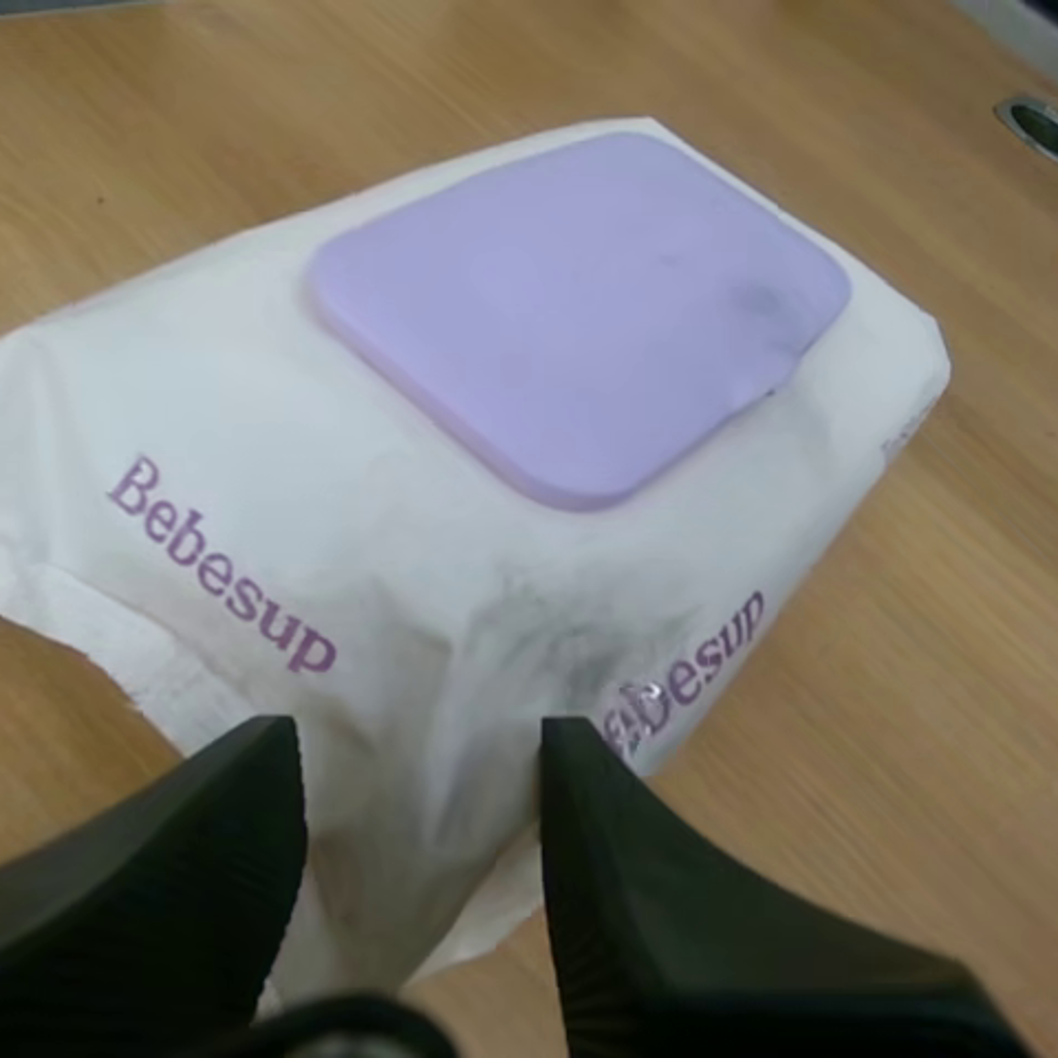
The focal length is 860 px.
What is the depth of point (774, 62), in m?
0.42
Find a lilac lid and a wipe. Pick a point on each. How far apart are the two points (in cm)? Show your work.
Lilac lid: pixel (580, 307), depth ≈ 14.8 cm
Wipe: pixel (170, 479), depth ≈ 12.5 cm
Difference across the image ≈ 6.9 cm
Depth difference = 14.8 - 12.5 = 2.3 cm
Total distance = √(difference across the image² + depth difference²) = √(6.9² + 2.3²) = 7.3 cm
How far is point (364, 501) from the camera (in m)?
0.12
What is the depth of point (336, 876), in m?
0.12
